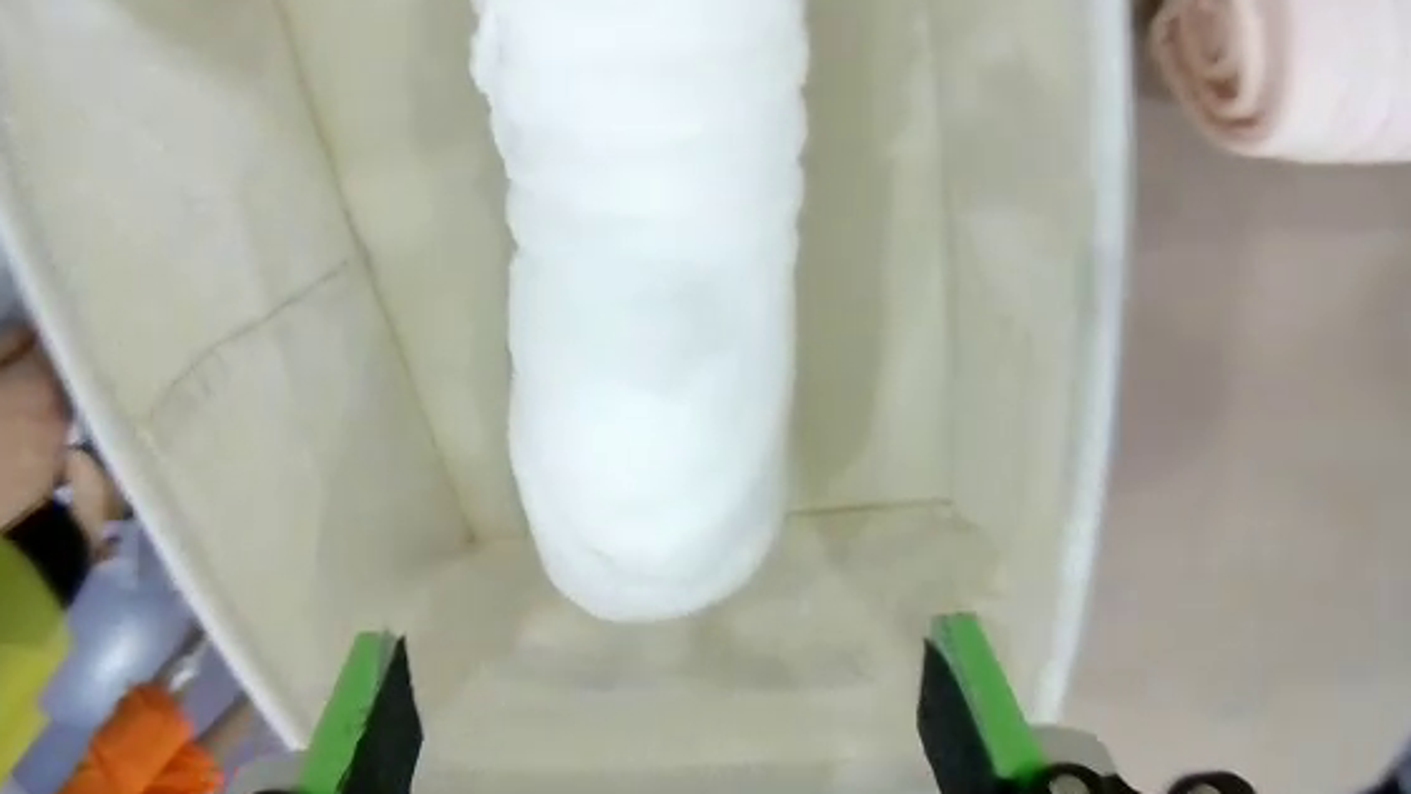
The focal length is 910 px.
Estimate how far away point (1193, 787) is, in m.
0.09
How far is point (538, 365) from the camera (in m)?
0.25
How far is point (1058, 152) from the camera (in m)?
0.15
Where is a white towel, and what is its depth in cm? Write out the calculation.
Pixel: (643, 280)
Opposite edges: (510, 277), (794, 277)
Size in pixels = 794 - 510 = 284 px
Real size: about 7.5 cm
Distance from the camera = focal length * real size / size in pixels = 910 * 7.5 / 284 = 24.0 cm
